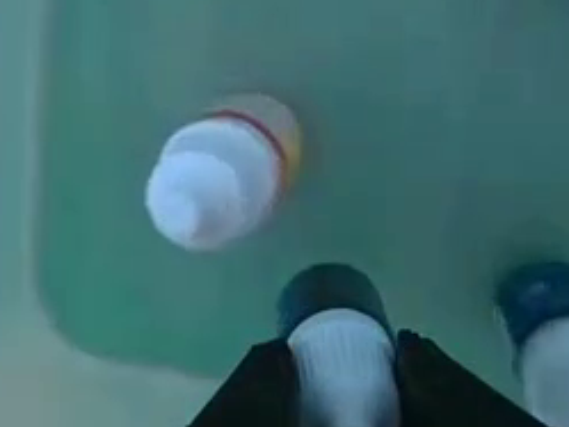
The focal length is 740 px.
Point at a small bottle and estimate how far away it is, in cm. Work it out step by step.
Pixel: (220, 179)
Opposite edges: (193, 123), (259, 222)
Size in the image = sqrt((259 - 193)**2 + (222 - 123)**2) = 119 px
Physical size ~ 1.8 cm
Distance from the camera = focal length * physical size / size in the image = 740 * 1.8 / 119 = 11.2 cm
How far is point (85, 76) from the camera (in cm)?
14.5
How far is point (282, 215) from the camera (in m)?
0.149
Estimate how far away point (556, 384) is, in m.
0.118
